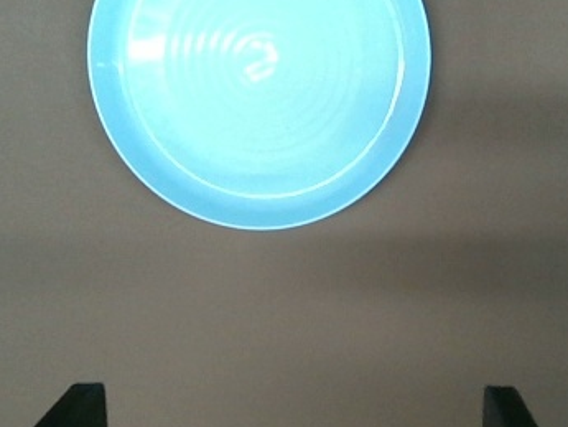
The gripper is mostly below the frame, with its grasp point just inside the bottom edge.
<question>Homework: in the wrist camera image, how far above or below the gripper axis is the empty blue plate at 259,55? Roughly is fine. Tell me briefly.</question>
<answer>Moving 114 millimeters up aligns it.</answer>
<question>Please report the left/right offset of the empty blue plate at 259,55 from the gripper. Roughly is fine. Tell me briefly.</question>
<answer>About 32 millimeters left, I think.</answer>
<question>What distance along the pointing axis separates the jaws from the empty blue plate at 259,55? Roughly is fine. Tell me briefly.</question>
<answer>203 millimeters ahead.</answer>
